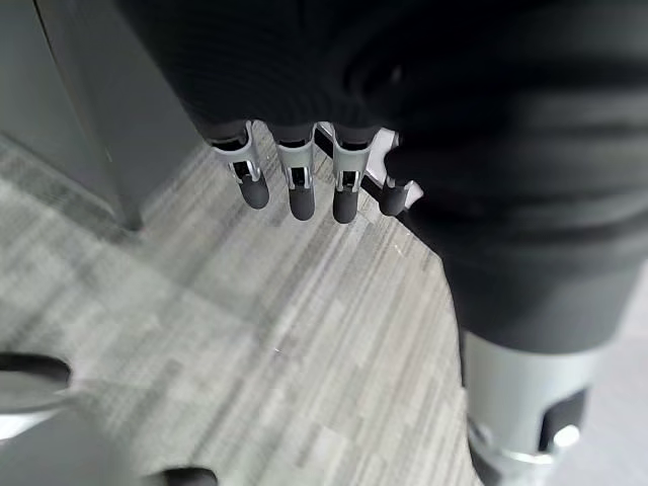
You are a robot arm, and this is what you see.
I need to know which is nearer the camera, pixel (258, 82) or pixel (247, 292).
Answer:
Should be pixel (258, 82).
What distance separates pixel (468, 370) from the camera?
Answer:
Around 0.076 m.
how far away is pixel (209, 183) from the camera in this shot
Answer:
I'd say 0.604 m.
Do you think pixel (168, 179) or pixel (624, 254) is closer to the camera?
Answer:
pixel (624, 254)
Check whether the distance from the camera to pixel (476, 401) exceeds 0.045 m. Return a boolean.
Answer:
true
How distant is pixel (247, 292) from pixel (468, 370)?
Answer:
0.566 m or so.
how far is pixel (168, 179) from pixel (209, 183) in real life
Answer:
~0.076 m
